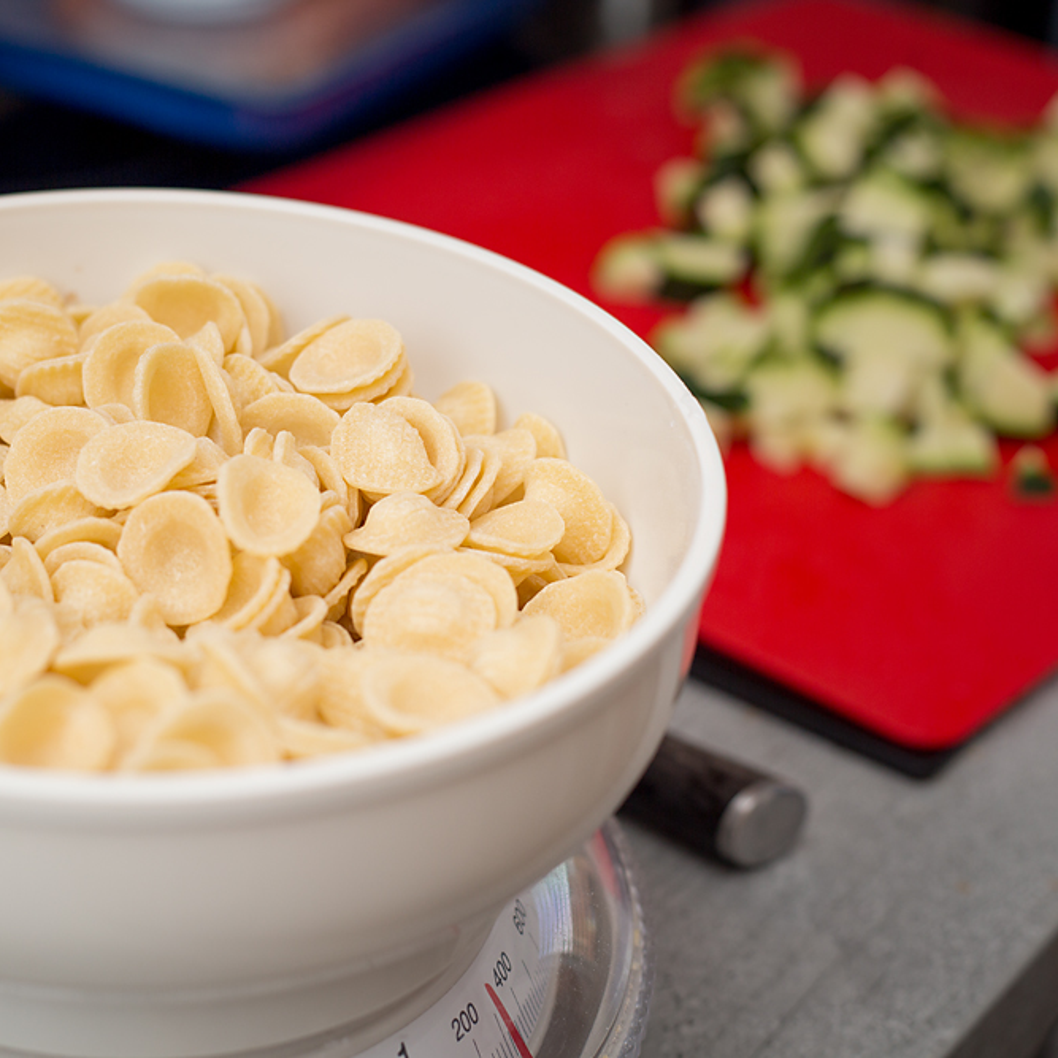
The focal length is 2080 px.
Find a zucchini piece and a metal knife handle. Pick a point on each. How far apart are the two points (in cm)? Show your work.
Zucchini piece: pixel (884, 329), depth ≈ 61.6 cm
Metal knife handle: pixel (717, 805), depth ≈ 39.8 cm
Offset across the image ≈ 14.0 cm
Depth offset = 61.6 - 39.8 = 21.8 cm
Distance = √(offset across the image² + depth offset²) = √(14.0² + 21.8²) = 25.9 cm
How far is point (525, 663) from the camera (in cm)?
28.9
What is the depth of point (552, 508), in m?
0.327
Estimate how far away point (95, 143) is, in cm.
72.2
